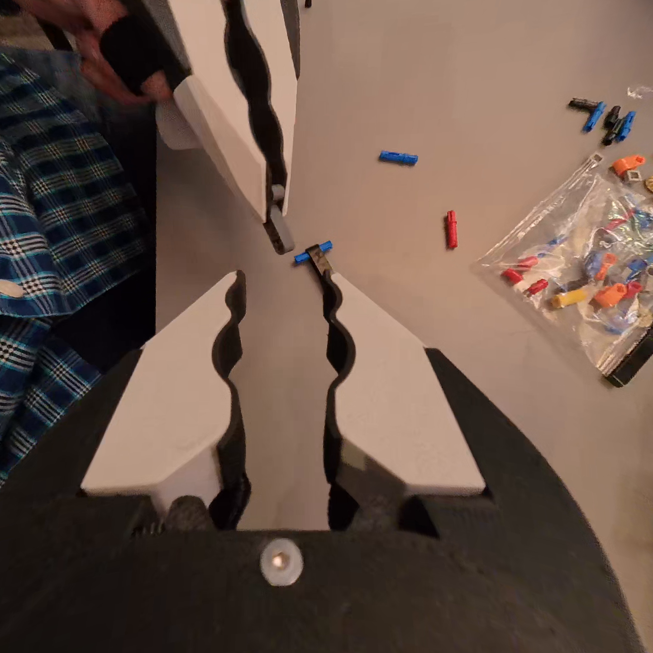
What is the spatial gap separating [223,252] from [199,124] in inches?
3.24

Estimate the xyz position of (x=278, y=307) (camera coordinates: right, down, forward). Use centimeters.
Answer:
(-3.0, -1.2, 21.0)

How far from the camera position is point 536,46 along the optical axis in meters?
0.279

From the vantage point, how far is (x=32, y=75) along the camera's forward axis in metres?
0.224

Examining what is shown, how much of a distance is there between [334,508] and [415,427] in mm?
132

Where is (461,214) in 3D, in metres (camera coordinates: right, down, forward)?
(0.082, -0.072, 0.238)

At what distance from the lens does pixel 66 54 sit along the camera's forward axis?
25.2 cm

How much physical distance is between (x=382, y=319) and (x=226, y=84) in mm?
116

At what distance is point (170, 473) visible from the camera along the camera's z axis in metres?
0.062

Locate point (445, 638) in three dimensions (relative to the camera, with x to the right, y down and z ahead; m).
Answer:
(0.013, 0.036, 0.047)

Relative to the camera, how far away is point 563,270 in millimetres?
234

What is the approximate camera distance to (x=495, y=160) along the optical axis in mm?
251

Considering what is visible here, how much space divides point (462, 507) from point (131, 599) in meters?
0.051

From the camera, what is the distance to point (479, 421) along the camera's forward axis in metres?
0.080

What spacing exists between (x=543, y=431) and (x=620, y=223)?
13.7cm

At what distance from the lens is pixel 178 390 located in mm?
78

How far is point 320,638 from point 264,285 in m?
0.182

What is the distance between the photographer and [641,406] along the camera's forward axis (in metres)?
0.221
